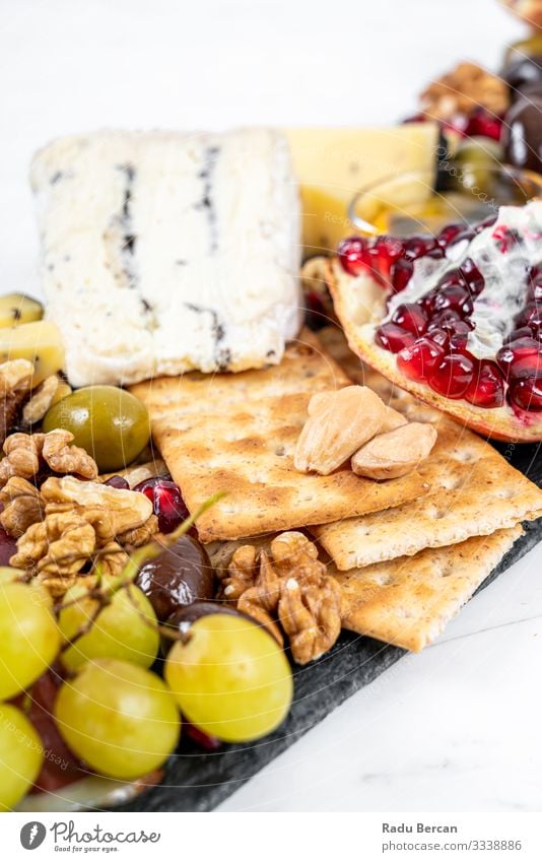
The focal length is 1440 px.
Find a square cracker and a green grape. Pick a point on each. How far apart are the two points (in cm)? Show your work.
Square cracker: at (258, 447), depth: about 28.7 cm
Green grape: at (230, 678), depth: about 22.7 cm
Gap in the image plane: about 3.6 cm
Depth gap = 28.7 - 22.7 = 6.0 cm
Distance = sqrt(gap in the image plane^2 + depth gap^2) = sqrt(3.6^2 + 6.0^2) = 7.0 cm
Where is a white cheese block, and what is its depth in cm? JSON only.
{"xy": [170, 251], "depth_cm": 32.1}
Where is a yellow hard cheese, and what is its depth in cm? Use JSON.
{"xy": [351, 172], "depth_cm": 37.9}
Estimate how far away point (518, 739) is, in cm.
24.9
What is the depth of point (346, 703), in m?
0.25
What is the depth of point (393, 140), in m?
0.38
